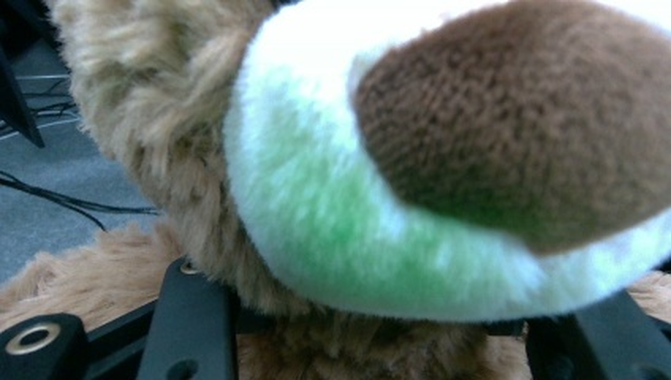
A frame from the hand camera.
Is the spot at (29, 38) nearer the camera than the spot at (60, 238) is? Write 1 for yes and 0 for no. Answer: 0
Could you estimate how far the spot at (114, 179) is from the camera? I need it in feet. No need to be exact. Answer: 5
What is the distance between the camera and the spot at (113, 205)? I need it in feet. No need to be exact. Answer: 4
